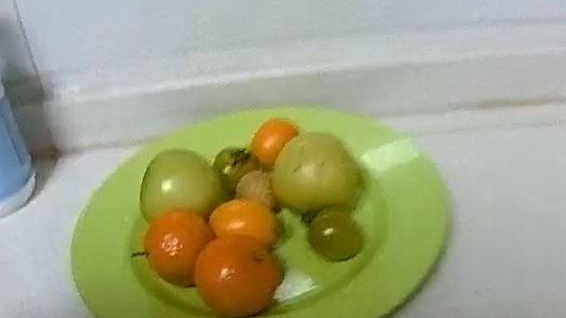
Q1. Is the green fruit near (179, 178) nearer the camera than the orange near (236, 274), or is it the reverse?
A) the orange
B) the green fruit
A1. A

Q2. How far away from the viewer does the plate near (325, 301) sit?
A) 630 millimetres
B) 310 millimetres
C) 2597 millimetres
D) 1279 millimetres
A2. B

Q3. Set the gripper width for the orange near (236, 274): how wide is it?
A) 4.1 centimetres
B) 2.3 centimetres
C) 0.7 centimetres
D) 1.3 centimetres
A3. A

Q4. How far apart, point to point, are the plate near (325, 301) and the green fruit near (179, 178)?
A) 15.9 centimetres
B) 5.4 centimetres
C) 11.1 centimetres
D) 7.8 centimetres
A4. C

